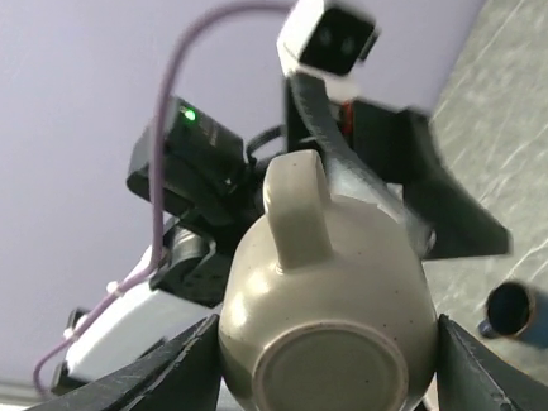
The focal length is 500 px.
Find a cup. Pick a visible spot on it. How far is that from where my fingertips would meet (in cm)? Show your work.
Where the fingertips would meet: at (328, 328), depth ≈ 14.9 cm
Cup: at (324, 326), depth ≈ 11.6 cm
Forward = object depth - fingertip depth = 11.6 - 14.9 = -3.3 cm
Right of the fingertips ≈ 0.0 cm
Down from the fingertips ≈ -0.4 cm
Total distance = √(forward² + right² + down²) = √((-3.3)² + 0.0² + (-0.4)²) = 3.3 cm
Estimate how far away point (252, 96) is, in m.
0.767
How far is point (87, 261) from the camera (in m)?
0.749
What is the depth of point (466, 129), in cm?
78.8
